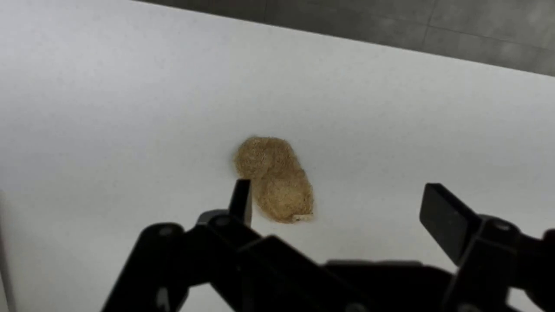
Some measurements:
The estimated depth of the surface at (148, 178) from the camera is 43 centimeters.
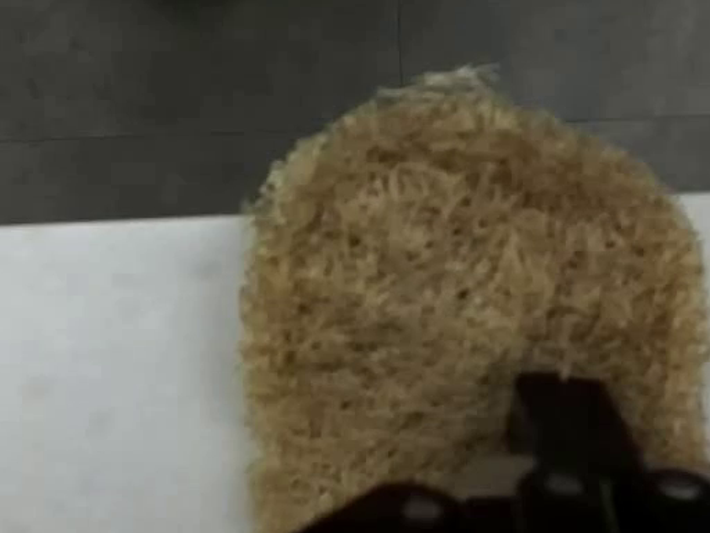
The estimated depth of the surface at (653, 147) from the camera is 110 centimeters.
